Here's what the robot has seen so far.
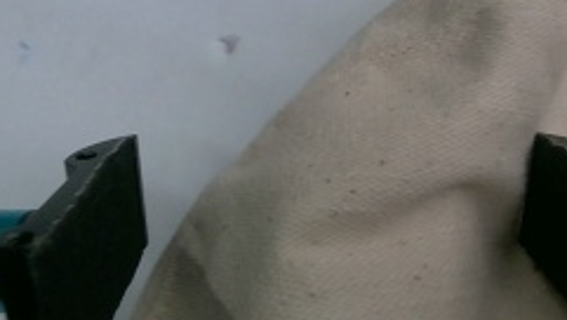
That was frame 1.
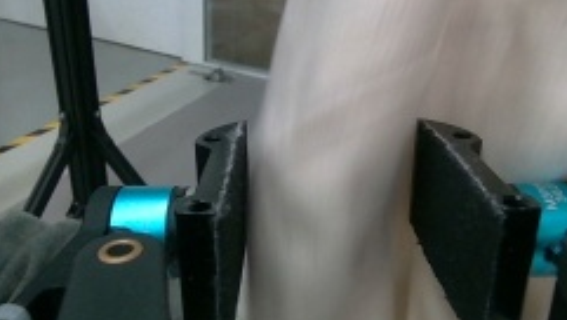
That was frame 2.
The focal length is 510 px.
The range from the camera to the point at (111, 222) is 7.6 cm.
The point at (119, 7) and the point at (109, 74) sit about 65.3 cm from each other.
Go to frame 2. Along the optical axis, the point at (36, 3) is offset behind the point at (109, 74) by 76.8 cm.
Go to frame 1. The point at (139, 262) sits 9.7 cm from the camera.
